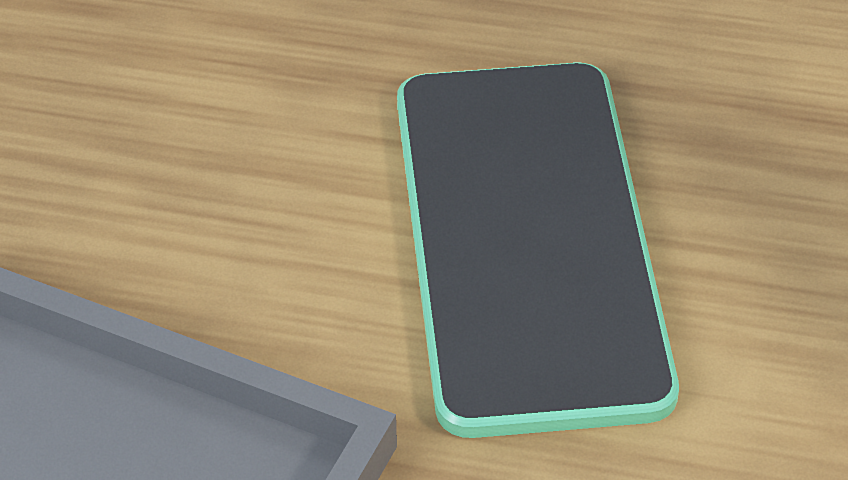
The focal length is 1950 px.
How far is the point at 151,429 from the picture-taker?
544mm

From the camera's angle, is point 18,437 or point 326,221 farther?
point 326,221

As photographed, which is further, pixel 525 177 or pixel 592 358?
pixel 525 177

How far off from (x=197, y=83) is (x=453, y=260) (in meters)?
0.119

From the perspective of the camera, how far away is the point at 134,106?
0.634 m

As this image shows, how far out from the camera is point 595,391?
21.43 inches

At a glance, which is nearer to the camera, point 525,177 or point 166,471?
point 166,471

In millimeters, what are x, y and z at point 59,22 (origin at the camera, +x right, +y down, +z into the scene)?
(-123, -74, 661)

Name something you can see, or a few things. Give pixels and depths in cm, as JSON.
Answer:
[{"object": "phone", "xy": [531, 253], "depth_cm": 57.9}]

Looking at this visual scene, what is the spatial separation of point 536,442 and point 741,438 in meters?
0.057

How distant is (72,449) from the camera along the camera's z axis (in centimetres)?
53.9

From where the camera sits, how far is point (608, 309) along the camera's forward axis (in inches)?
22.21

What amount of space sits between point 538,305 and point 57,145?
0.168 meters

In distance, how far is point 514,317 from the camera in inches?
22.14

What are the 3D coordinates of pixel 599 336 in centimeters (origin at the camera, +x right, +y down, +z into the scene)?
(5.0, 2.8, 55.7)

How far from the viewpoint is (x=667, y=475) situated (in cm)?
53.5

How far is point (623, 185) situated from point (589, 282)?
0.041 m

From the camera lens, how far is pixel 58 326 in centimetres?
56.1
